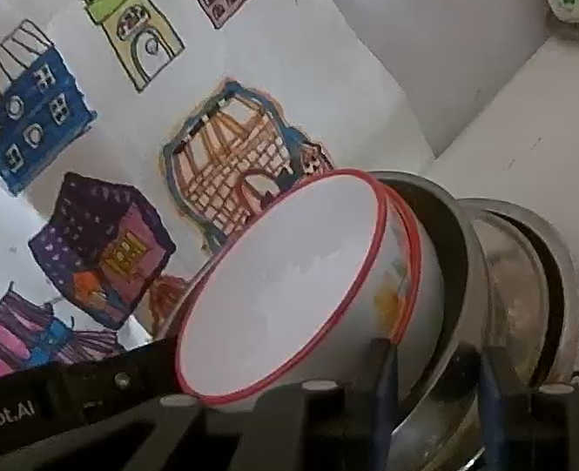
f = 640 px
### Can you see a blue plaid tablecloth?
No

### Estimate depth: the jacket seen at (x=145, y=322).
No jacket in this image

### Point to a steel bowl.
(x=455, y=296)

### In terms of depth, which comes first from the camera: pixel (x=288, y=90) or the tilted white bowl seen at (x=295, y=286)?
The tilted white bowl seen at (x=295, y=286)

